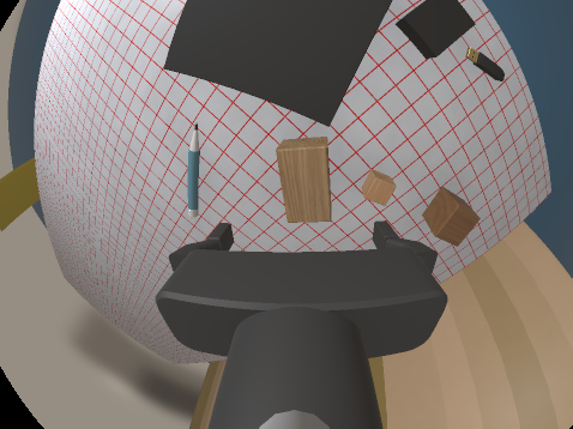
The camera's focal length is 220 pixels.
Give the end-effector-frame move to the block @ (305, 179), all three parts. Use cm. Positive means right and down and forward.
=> [+0.1, -2.3, +5.4]
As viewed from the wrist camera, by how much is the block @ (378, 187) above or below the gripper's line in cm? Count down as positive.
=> -1.3
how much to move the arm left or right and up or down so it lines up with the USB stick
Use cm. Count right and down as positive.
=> [+17.7, -14.7]
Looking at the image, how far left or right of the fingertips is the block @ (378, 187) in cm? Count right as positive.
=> +6.9
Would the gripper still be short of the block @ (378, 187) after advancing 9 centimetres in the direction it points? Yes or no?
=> No.
